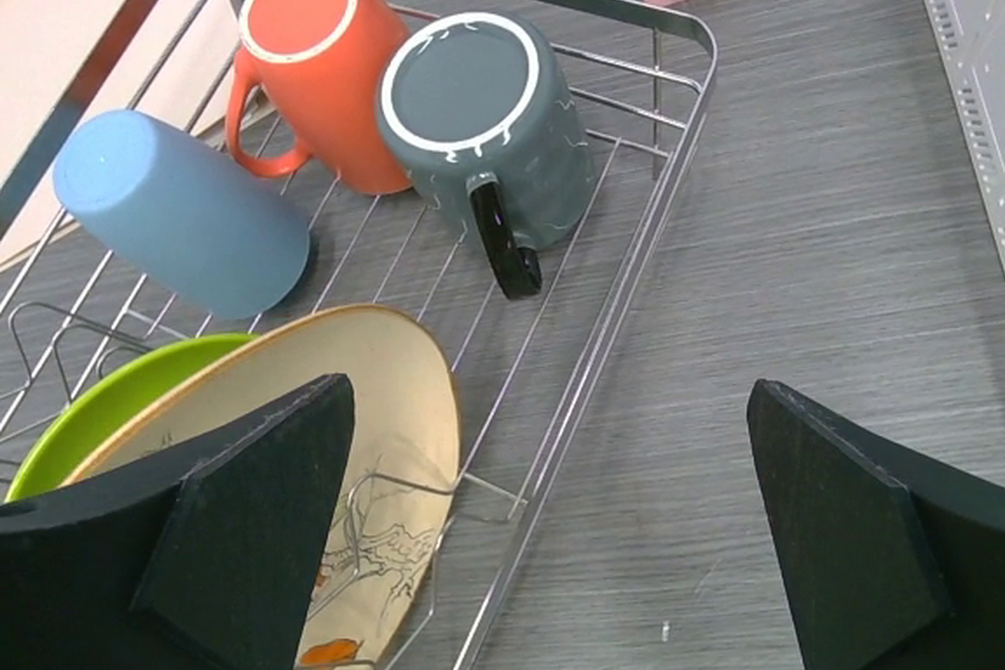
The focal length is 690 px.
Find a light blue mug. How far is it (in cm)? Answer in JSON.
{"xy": [164, 199], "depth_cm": 29.4}
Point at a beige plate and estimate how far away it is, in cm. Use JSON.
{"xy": [389, 356], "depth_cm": 26.1}
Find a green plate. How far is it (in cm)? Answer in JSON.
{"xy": [123, 395], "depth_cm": 25.1}
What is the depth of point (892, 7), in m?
0.39
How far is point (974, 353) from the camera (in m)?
0.32
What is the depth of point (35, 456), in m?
0.23
